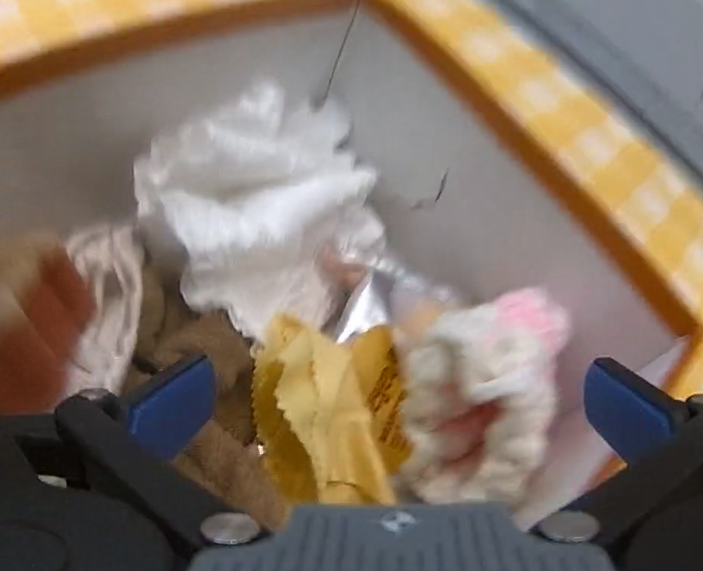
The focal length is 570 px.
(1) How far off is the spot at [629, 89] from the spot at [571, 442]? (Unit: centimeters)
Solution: Around 136.6 centimeters, point to point.
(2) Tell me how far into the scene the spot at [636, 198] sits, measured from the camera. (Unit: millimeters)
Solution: About 386 millimeters.
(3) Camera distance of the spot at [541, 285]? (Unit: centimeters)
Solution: Looks like 21.7 centimeters.
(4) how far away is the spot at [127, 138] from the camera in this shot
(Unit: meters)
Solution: Estimated at 0.213 meters.
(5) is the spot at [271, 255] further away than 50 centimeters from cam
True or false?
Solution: False
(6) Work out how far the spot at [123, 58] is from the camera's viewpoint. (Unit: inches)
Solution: Its depth is about 7.0 inches.
